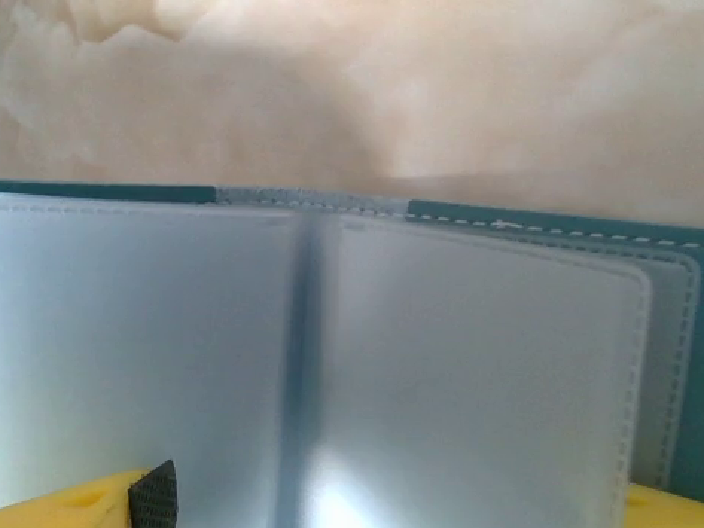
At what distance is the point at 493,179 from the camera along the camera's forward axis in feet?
0.323

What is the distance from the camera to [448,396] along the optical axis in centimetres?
7.9

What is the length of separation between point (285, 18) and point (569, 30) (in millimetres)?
54

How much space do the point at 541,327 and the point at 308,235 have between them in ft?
0.142

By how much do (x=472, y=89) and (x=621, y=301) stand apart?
48 millimetres

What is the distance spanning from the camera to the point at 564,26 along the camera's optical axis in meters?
0.091

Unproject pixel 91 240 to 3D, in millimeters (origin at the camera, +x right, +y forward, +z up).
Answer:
(-36, 81, 3)

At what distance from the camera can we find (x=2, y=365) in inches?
3.12

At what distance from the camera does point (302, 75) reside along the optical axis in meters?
0.115

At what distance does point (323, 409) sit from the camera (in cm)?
9.7

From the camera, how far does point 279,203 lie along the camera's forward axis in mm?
120

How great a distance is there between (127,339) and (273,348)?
0.023 m

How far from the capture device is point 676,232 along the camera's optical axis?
0.276 ft

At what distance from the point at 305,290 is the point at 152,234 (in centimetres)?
2.7

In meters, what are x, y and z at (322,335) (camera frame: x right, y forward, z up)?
(-0.005, 0.096, -0.012)

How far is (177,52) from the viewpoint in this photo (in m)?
0.130

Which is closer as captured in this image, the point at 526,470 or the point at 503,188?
the point at 526,470

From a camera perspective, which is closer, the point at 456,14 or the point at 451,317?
the point at 451,317

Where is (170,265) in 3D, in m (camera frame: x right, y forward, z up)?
(-0.027, 0.086, 0.000)

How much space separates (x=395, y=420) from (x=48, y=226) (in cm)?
5.6
